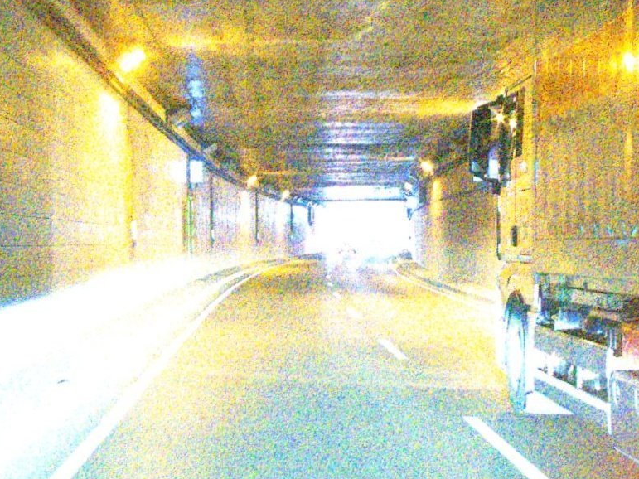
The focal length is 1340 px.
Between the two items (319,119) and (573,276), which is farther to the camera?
(319,119)

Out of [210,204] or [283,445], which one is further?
[210,204]

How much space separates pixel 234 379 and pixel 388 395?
2.02 m

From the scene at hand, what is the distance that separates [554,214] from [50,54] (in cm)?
725

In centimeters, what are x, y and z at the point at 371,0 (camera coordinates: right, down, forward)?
(72, -313, 1837)

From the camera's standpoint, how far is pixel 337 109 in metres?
34.4

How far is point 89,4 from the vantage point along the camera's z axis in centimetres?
1819

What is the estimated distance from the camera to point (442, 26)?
2077cm

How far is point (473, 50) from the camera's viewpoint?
23.5m

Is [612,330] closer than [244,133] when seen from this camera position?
Yes

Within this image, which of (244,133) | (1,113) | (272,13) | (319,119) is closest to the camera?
(1,113)

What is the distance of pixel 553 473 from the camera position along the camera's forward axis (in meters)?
8.89

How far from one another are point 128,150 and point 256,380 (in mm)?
10333

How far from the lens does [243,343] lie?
1940cm

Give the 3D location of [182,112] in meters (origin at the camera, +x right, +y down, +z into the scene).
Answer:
(-3.48, -3.09, 34.02)

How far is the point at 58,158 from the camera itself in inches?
629

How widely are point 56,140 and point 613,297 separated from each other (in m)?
8.59

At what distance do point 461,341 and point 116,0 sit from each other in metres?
7.13

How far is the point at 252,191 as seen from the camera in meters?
71.8

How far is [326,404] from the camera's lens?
12.4m

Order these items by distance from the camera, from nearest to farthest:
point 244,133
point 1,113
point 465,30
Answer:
point 1,113 < point 465,30 < point 244,133

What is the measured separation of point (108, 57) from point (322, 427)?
1181 cm

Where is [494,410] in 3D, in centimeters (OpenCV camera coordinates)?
(158, 147, 1212)
